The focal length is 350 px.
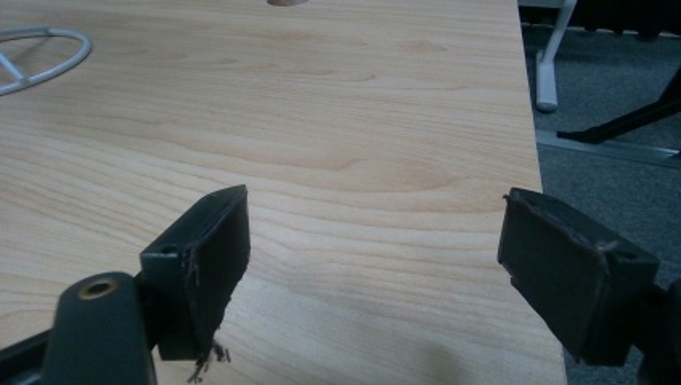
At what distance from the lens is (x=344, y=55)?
0.29 metres

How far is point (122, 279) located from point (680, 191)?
133.9 centimetres

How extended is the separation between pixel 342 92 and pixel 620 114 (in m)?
1.44

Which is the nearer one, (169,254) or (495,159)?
(169,254)

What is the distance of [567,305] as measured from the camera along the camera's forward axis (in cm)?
7.2

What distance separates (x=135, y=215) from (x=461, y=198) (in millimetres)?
157

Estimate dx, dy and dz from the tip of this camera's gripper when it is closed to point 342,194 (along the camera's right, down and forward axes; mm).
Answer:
(-7, -5, 60)

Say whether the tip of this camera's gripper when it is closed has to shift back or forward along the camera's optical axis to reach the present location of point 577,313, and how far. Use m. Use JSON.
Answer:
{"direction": "back", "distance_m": 0.043}

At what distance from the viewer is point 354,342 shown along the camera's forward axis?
0.396 feet

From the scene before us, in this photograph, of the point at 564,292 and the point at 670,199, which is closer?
the point at 564,292

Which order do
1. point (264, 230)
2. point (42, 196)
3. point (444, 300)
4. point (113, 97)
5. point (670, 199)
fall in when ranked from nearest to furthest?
point (444, 300) → point (264, 230) → point (42, 196) → point (113, 97) → point (670, 199)

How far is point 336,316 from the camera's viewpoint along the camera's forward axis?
12.8 centimetres

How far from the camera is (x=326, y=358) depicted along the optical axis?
0.12 meters

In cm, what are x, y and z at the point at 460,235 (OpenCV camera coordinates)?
(5.3, 1.9, 15.3)

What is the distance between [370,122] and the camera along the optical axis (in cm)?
21.7

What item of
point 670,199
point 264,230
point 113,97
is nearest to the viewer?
point 264,230

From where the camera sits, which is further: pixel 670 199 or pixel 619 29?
pixel 619 29

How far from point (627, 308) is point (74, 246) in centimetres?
19.4

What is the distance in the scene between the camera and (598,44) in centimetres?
167.6

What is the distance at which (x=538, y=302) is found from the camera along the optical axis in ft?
0.27

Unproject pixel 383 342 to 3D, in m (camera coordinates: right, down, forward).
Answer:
(0.015, 0.052, 0.121)

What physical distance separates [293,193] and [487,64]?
0.636ft

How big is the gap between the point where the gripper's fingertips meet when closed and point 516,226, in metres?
0.04

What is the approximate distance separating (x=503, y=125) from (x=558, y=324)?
0.16 metres

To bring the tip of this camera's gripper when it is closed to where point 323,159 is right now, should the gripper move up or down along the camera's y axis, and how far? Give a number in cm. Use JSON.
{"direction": "up", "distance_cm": 2.5}

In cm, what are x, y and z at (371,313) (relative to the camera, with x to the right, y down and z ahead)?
(1.2, 4.5, 12.8)

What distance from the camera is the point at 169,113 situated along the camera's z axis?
0.23m
